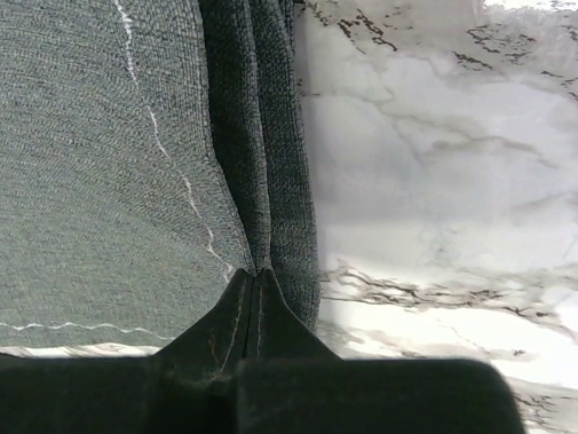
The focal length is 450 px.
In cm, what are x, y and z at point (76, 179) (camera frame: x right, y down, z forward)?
(-8.0, -1.4, 16.5)

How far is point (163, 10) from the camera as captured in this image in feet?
0.333

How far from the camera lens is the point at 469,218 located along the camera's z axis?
14.0cm

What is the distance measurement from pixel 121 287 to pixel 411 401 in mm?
210

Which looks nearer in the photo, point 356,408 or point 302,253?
point 356,408

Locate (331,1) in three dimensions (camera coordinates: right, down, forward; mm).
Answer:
(10, -49, 103)

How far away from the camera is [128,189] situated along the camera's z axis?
0.161m

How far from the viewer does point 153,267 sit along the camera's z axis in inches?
7.80

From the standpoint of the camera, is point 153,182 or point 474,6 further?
point 153,182

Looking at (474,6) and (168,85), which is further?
(168,85)

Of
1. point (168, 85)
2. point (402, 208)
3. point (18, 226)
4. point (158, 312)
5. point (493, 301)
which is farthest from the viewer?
point (158, 312)

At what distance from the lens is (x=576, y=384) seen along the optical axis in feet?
0.634

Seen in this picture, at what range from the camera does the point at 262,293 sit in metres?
0.117

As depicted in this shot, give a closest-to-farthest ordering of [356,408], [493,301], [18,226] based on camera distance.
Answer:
[356,408]
[493,301]
[18,226]

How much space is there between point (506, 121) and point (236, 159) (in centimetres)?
7.2

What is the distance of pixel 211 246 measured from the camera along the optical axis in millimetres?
171

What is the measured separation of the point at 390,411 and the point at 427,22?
0.093 metres

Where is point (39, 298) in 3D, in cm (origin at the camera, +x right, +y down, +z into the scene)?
(-13.8, 4.5, 24.2)

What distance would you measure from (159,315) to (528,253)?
17.1 centimetres

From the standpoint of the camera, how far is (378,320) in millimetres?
196

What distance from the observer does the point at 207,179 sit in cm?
13.7

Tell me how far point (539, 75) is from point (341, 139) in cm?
5.1

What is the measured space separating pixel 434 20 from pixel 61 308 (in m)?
0.235
